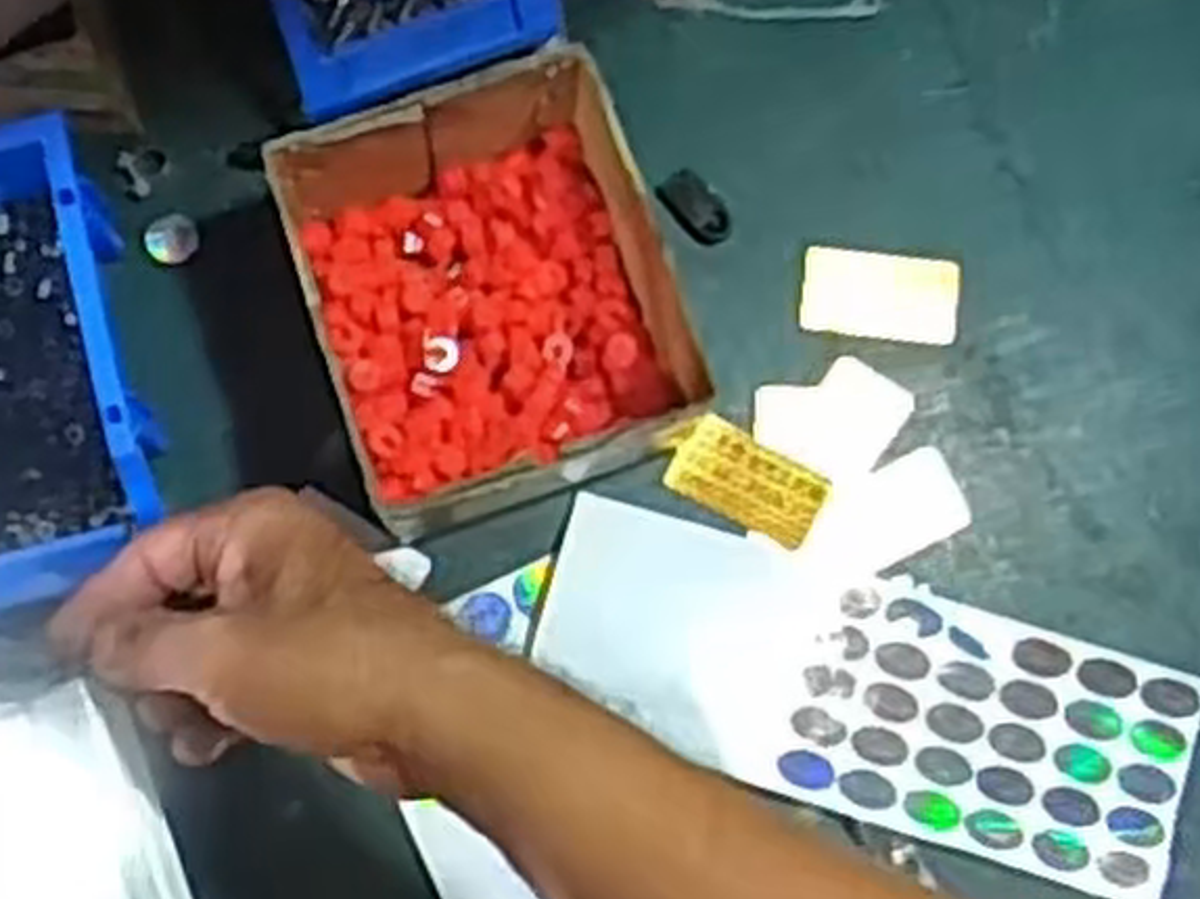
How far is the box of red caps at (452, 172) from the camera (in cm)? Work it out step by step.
Edges: (424, 92), (556, 487)
True size ≈ 16.6 cm
Size in the image = √((556 - 424)² + (487 - 92)²) = 416 px
Focal length ≈ 1600 px
Distance from the camera = focal length × true size / size in the image = 1600 × 16.6 / 416 = 63.8 cm
